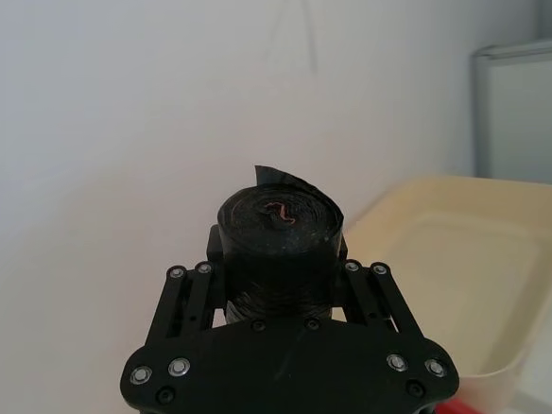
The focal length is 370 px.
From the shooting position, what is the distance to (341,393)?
0.094 meters

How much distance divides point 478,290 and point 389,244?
0.155 m

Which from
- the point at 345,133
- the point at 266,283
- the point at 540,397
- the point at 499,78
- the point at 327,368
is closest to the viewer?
the point at 327,368

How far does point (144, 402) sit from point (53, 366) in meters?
0.257

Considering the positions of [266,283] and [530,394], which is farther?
[530,394]

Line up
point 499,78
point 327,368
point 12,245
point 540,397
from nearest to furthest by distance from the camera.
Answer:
point 327,368 < point 12,245 < point 540,397 < point 499,78

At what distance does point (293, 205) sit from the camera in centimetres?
15.7

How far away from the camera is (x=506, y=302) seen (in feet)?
1.483

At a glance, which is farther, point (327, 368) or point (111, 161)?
point (111, 161)

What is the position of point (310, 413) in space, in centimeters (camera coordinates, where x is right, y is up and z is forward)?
(0.8, -5.0, 9.0)

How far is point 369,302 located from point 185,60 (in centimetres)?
25.7

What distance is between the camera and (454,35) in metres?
0.688

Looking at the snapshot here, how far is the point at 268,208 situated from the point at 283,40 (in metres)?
0.288

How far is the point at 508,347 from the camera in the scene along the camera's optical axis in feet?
1.325

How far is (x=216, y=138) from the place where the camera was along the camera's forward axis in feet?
1.147

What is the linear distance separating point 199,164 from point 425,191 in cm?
43.0

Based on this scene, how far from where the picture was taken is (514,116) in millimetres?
778

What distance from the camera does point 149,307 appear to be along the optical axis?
338mm

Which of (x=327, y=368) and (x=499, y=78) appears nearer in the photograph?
(x=327, y=368)

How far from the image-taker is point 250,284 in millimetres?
145

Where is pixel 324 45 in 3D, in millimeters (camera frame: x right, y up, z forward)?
(57, 188, 435)

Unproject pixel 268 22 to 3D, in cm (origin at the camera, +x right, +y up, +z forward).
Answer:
(-0.7, 18.3, 36.7)

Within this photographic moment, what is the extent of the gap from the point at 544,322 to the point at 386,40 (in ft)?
1.353
